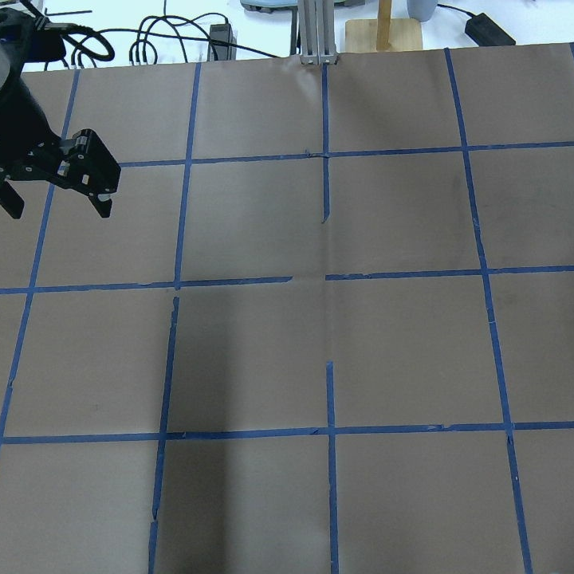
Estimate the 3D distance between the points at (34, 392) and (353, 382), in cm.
47.5
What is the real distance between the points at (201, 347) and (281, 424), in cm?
17.1
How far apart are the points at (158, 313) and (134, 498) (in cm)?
27.1
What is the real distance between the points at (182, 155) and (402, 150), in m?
0.391
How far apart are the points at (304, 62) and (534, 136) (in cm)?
44.3
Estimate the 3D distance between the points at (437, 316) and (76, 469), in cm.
56.5
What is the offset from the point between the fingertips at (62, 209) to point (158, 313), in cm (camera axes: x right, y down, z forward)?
1.3, 12.2, 30.2
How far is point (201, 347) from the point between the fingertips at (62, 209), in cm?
33.7
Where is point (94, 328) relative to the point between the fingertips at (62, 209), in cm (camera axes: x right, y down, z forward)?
-8.5, 14.5, 29.6
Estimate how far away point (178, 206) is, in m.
0.954
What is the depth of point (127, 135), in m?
1.031
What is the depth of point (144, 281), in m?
0.902
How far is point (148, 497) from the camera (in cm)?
76.2
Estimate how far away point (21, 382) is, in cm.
83.9
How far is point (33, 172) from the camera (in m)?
0.487
